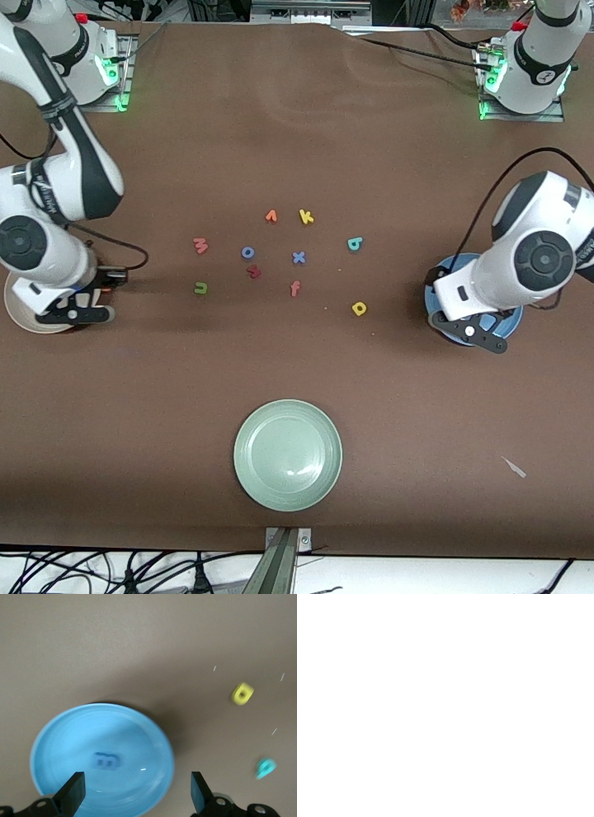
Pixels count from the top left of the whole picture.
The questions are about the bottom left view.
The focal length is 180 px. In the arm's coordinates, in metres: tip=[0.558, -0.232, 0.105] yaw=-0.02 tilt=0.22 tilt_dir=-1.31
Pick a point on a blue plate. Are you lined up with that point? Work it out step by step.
Blue plate: pixel (60, 733)
Going straight down, the gripper lands at: (138, 730)
Offset right in the image: about -0.107 m
Offset up in the image: about 0.002 m
Image right, in the arm's axes = (cos(yaw), sin(yaw)) = (cos(-0.02), sin(-0.02)) = (1.000, -0.020)
Image up, in the arm's axes = (-sin(yaw), cos(yaw)) = (0.020, 1.000)
Move = offset right * image right + offset up * image up = -0.107 * (1.000, -0.020) + 0.002 * (0.020, 1.000) = (-0.107, 0.004) m
Goal = tip + move = (0.558, -0.232) + (-0.107, 0.004) = (0.451, -0.228) m
Length of the move = sqrt((-0.107)^2 + 0.004^2) = 0.107 m
Lined up (within 0.02 m)? 0.107 >= 0.02, so no
